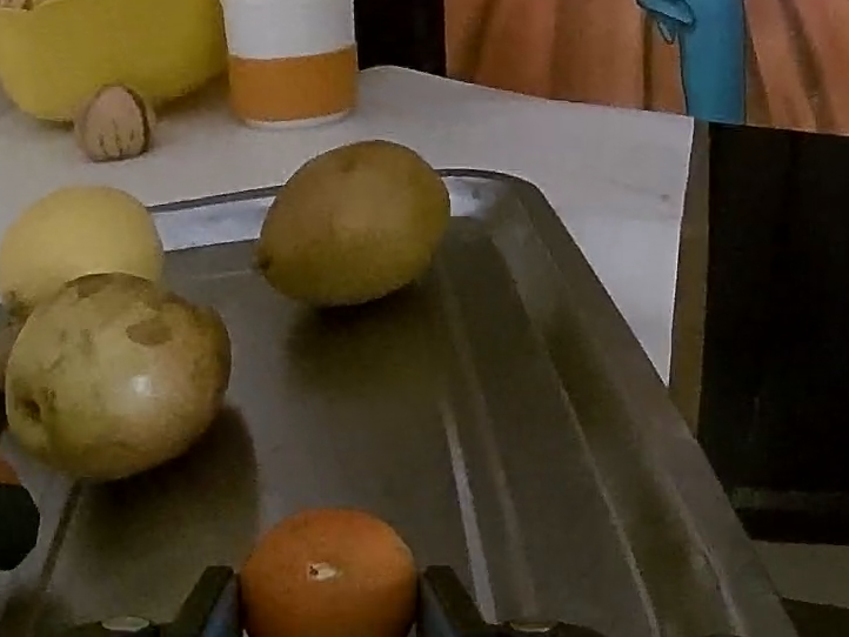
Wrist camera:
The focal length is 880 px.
If the white-and-orange cup at (289, 15) were pushed to the right in the image, would it end up nearer the photo's centre? yes
If you pan a magnifier upward starting at the photo's bottom edge, which of the white-and-orange cup at (289, 15) or the brownish-green fruit at (354, 227) does it pass over first? the brownish-green fruit
